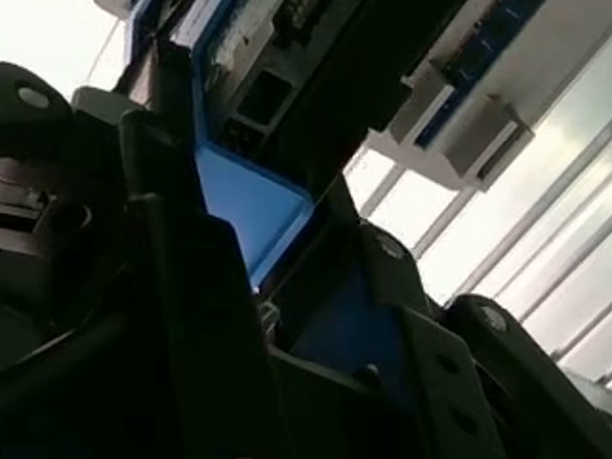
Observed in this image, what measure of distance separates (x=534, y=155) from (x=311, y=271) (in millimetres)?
285

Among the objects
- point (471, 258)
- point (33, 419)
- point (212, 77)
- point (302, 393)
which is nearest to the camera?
point (33, 419)

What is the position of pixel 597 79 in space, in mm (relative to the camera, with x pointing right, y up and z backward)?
(135, 71, -374)

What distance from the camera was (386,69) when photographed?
11.2 cm

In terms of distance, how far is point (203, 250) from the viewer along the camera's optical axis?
89 millimetres

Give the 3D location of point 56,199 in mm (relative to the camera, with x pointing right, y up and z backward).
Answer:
(-35, 4, -102)

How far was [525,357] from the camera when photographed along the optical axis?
119 mm

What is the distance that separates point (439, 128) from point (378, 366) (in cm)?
24.6

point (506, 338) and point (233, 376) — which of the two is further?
point (506, 338)

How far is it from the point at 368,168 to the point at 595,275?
0.15m

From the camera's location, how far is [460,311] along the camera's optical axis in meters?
0.12

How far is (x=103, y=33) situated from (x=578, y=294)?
29.4 centimetres

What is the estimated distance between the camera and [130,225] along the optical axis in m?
0.09

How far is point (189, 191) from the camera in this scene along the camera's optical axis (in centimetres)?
10.3

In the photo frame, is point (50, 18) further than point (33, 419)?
Yes

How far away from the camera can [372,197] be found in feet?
1.29

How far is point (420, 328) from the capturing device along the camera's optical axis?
0.340 feet

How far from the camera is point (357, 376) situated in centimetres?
10.8

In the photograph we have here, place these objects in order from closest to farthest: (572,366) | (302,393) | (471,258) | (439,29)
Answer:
1. (302,393)
2. (439,29)
3. (471,258)
4. (572,366)

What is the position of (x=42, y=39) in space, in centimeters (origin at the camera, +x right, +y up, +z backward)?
(-11.6, 8.4, -31.7)

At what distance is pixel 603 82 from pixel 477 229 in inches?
3.68

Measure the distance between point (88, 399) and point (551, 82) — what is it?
0.33m

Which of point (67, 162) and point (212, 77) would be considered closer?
point (67, 162)
